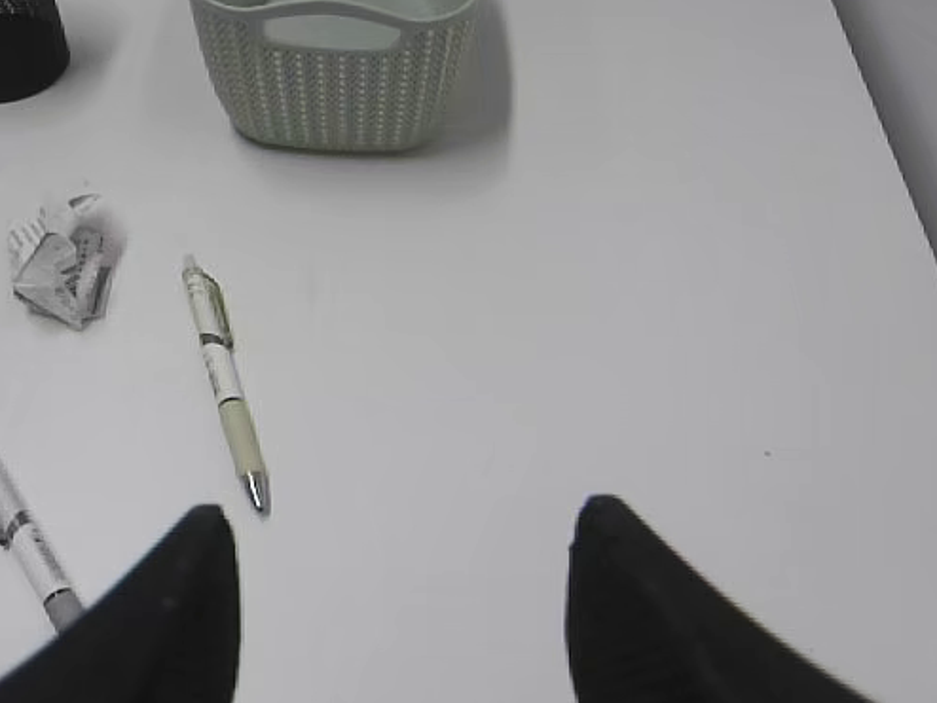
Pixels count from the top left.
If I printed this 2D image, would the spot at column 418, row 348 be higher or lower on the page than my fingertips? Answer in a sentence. The spot at column 418, row 348 is higher in the 2D image.
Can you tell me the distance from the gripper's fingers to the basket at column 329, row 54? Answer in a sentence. The basket is 0.376 m away.
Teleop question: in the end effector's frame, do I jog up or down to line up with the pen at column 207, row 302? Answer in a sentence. It's down.
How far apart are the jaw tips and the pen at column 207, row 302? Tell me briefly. About 0.335 m straight-line.
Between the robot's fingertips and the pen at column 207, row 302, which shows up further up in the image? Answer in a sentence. In the image, the pen at column 207, row 302 appears further up.
